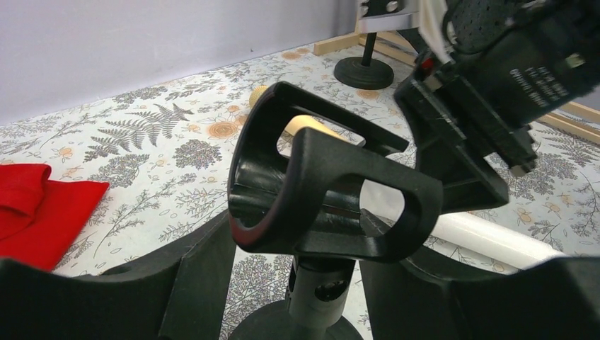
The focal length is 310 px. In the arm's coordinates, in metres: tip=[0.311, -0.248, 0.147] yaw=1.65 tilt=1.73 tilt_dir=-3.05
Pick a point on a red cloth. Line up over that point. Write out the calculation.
Red cloth: pixel (47, 207)
Spot straight below the gripper: (289, 317)
Gap right in the image ≈ -0.238 m
Gap up in the image ≈ 0.098 m
Image right, in the arm's axes = (cos(yaw), sin(yaw)) = (cos(1.65), sin(1.65)) = (-0.079, 0.997)
Image up, in the arm's axes = (-sin(yaw), cos(yaw)) = (-0.997, -0.079)
Move = gap right × image right + gap up × image up = -0.238 × (-0.079, 0.997) + 0.098 × (-0.997, -0.079) = (-0.079, -0.245) m
Target = tip + move = (0.311, -0.248) + (-0.079, -0.245) = (0.232, -0.493) m
Distance to move = √((-0.079)² + (-0.245)²) = 0.257 m
Lined up before the move (within 0.02 m)? 0.257 ≥ 0.02, so no
